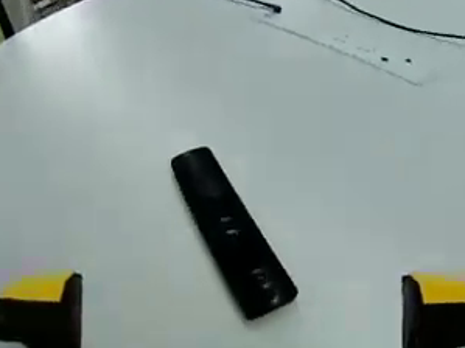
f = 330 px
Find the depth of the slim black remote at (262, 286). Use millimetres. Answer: 189
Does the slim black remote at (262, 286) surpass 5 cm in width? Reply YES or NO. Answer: NO
